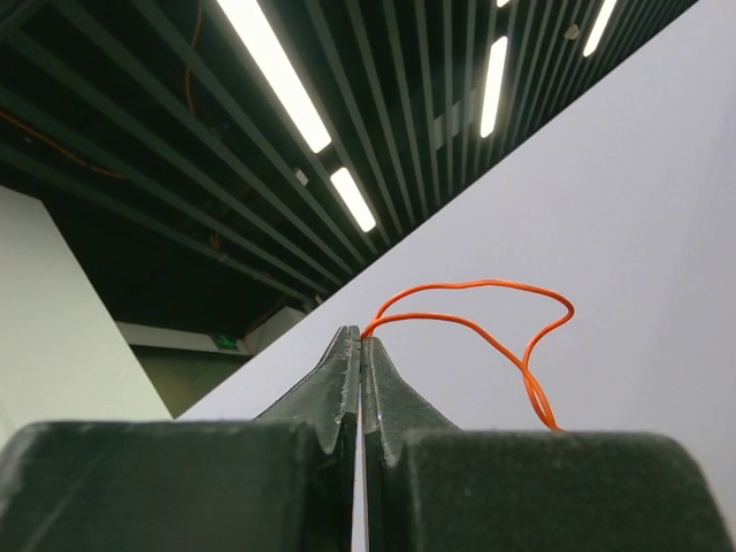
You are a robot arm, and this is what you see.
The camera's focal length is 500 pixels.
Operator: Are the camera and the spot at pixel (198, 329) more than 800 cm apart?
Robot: no
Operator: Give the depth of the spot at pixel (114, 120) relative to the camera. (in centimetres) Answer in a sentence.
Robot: The distance between the lens and the spot at pixel (114, 120) is 163.5 cm.
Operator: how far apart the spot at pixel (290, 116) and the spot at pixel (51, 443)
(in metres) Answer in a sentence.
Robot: The 3D distance between the spot at pixel (290, 116) and the spot at pixel (51, 443) comes to 2.351 m.
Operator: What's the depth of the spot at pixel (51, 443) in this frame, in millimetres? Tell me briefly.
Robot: The spot at pixel (51, 443) sits 33 mm from the camera.
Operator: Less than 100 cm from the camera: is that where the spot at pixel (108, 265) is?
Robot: no
